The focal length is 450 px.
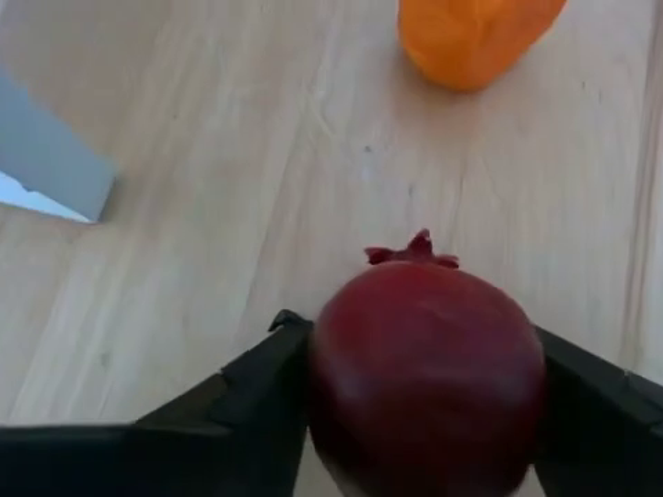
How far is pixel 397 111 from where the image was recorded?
0.124m

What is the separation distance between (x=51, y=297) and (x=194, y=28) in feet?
0.274

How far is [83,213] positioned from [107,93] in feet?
0.122

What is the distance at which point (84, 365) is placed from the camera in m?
0.111

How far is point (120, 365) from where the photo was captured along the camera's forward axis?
111 millimetres

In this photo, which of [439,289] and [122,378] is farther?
[122,378]

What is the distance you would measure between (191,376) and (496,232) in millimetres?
84

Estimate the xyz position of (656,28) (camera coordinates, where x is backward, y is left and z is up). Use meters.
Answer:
(-0.127, -0.097, 0.066)

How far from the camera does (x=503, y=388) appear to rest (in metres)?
0.069

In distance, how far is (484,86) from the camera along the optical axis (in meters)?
0.120

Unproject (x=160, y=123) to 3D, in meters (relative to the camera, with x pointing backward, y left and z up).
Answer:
(-0.126, 0.046, 0.034)

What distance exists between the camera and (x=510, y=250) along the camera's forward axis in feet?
0.371

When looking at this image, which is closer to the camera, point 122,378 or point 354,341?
point 354,341

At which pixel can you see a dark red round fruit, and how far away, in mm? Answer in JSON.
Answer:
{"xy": [424, 362], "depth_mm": 71}

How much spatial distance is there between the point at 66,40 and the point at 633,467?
0.165 m

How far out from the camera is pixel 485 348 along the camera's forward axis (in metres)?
0.071

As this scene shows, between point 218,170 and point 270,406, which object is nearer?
point 270,406

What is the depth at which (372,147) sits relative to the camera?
0.398ft
